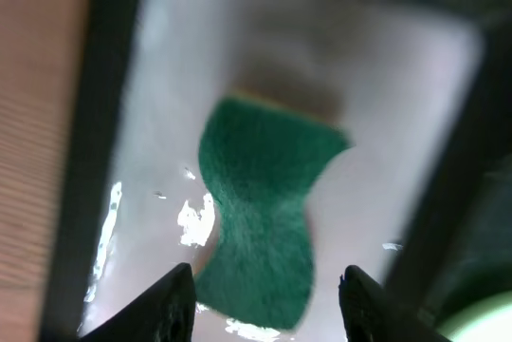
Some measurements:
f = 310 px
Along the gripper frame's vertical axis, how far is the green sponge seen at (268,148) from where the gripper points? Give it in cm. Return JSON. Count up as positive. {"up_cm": 1.9}
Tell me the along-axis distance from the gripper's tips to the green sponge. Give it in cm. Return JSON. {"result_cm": 6.2}
